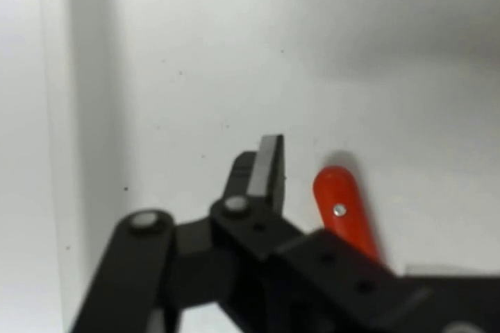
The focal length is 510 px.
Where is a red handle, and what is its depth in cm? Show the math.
Position in the image: (335, 189)
Endpoints: (323, 223), (364, 210)
Size in the image = sqrt((364 - 323)^2 + (223 - 210)^2) = 43 px
Real size ≈ 1.8 cm
Distance from the camera = focal length * real size / size in the image = 510 * 1.8 / 43 = 21.3 cm
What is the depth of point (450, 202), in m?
0.212
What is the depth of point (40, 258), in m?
0.233
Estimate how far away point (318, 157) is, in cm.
21.7
